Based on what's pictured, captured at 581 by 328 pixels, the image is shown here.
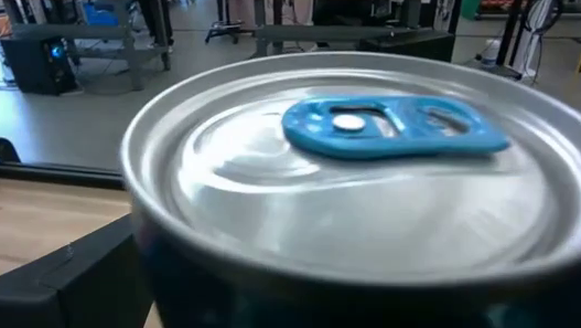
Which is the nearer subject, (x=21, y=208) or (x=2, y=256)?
(x=2, y=256)

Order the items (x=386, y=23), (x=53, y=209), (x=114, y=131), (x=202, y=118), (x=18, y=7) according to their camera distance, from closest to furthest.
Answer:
(x=202, y=118), (x=53, y=209), (x=114, y=131), (x=386, y=23), (x=18, y=7)

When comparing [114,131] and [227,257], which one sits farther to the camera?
[114,131]

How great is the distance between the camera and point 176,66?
12.086 feet

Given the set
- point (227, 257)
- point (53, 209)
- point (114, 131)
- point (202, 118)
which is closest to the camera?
point (227, 257)

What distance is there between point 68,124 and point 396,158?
299.8 cm

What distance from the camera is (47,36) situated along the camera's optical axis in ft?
9.54

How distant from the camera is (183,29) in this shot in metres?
4.99

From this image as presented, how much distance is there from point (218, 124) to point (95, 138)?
2.63m

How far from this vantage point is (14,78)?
309.2 centimetres

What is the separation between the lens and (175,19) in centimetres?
530.5

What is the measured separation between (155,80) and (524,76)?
3364 millimetres

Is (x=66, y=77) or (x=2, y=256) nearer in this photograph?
(x=2, y=256)

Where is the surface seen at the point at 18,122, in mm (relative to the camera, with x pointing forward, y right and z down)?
(2623, -2069, -318)

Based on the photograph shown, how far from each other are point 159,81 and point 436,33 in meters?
2.40

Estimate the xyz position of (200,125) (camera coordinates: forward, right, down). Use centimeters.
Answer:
(11.5, -2.9, -1.3)

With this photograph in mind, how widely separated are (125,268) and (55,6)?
3937mm

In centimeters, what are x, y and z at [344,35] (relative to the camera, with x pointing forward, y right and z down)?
(253.0, 37.7, -89.8)

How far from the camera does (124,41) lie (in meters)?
2.95

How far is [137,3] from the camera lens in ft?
10.78

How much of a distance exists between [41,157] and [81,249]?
258.5cm

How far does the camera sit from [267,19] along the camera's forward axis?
9.745ft

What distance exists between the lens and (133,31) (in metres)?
3.14
